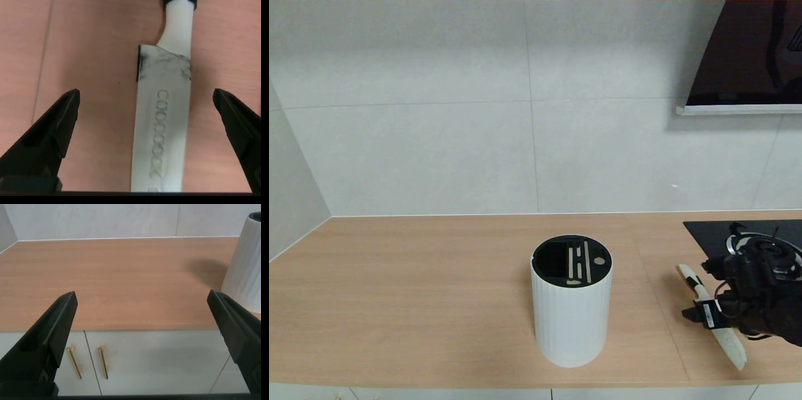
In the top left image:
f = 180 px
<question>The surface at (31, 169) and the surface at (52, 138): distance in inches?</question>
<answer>Roughly 0.8 inches</answer>
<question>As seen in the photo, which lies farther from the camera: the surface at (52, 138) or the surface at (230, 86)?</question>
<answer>The surface at (230, 86)</answer>
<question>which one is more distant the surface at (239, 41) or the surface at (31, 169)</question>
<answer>The surface at (239, 41)</answer>
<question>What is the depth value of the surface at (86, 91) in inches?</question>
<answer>Roughly 6.2 inches</answer>
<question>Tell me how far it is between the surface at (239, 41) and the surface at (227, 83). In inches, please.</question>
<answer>Roughly 1.6 inches</answer>
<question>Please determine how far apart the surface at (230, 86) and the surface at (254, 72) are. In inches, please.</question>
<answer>Roughly 1.0 inches</answer>
